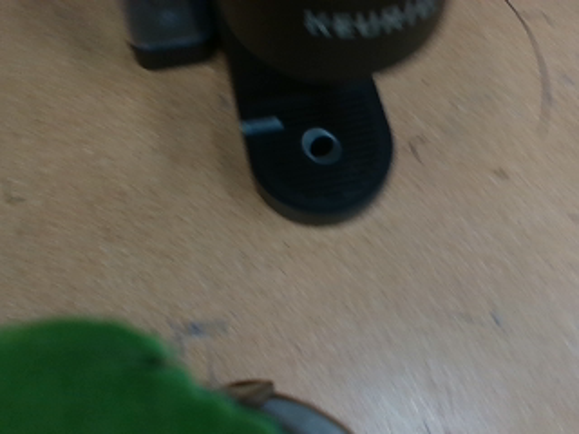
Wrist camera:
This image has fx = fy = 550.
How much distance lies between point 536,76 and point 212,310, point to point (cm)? It comes to 35.1 centimetres.
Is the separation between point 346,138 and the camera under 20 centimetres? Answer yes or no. No.
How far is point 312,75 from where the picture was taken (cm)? It's roughly 26.2 centimetres from the lens.
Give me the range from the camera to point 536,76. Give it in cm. Around 50.2 centimetres.
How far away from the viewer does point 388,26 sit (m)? Point 388,26 sits about 0.235 metres away.
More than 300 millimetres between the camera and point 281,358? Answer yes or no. Yes.
